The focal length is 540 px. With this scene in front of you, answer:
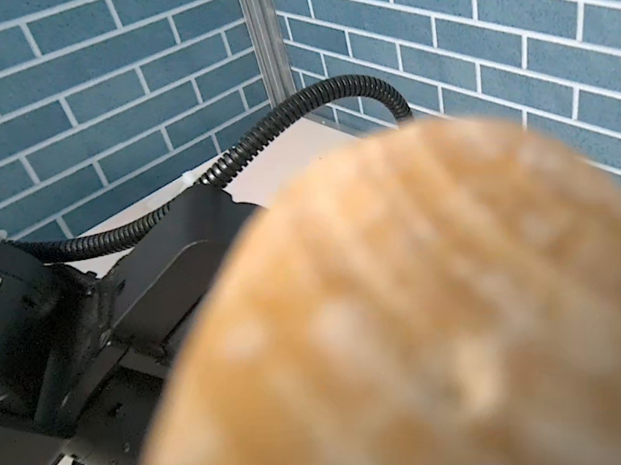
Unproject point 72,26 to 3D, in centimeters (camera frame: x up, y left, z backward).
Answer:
(22.6, 25.8, -72.2)

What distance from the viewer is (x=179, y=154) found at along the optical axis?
85.5 centimetres

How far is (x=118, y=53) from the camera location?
76.1 centimetres

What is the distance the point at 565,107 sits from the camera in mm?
524

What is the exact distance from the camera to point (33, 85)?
72.1 centimetres

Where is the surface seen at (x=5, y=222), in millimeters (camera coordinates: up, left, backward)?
(14, 331, -754)

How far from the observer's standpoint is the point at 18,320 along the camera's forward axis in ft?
0.688

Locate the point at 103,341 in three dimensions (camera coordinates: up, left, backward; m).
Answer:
(-0.033, 0.064, -0.210)

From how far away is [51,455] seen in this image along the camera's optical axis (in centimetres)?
23.0

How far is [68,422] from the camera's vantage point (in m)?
0.222

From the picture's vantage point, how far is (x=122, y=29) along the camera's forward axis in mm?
754

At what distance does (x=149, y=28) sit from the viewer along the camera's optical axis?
771 millimetres
